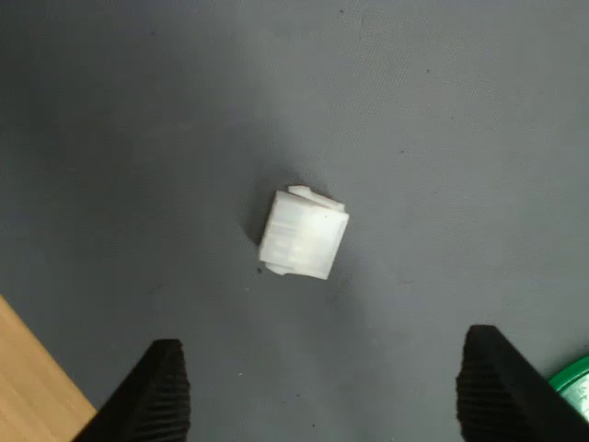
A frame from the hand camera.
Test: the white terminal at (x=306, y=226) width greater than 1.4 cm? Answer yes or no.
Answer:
yes
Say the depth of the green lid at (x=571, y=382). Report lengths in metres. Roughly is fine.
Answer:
0.22 m.
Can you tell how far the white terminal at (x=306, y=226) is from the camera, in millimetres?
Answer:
It's 175 mm away.
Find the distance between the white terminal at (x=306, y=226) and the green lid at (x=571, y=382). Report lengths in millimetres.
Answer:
Around 125 mm.
